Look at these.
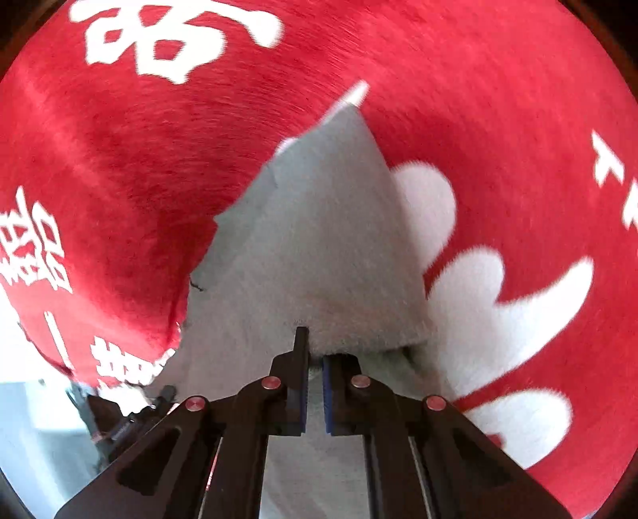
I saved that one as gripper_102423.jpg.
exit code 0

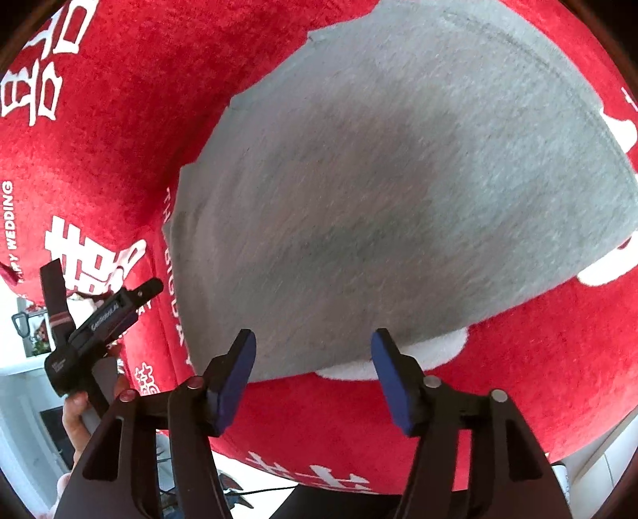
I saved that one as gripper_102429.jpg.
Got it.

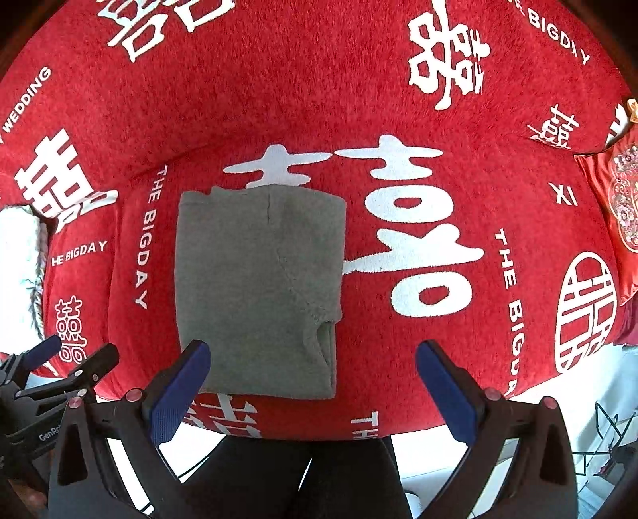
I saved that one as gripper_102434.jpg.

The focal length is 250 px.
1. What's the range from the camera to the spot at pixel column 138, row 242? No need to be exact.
Around 388 millimetres
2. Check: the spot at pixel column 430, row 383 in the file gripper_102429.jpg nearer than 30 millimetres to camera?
Nope
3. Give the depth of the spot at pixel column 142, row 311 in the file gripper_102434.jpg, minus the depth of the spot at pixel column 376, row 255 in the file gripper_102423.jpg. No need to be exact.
232 millimetres
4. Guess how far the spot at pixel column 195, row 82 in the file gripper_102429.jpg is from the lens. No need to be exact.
Around 183 millimetres
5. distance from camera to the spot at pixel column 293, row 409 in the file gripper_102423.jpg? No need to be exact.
Around 71 millimetres
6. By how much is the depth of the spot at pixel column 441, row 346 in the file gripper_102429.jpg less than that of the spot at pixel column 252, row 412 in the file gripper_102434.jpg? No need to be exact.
189 millimetres
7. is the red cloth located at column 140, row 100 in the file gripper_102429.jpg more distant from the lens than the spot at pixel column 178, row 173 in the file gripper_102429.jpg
Nope
